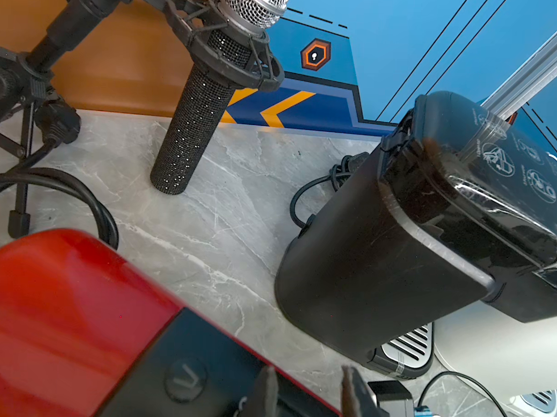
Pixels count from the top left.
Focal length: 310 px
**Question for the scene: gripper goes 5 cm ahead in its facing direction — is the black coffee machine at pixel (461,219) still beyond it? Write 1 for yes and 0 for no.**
1

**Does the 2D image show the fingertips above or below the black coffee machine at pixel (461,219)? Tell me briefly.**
In the 2D image, the fingertips are below the black coffee machine at pixel (461,219).

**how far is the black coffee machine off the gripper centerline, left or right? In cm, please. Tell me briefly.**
About 8.9 cm right.

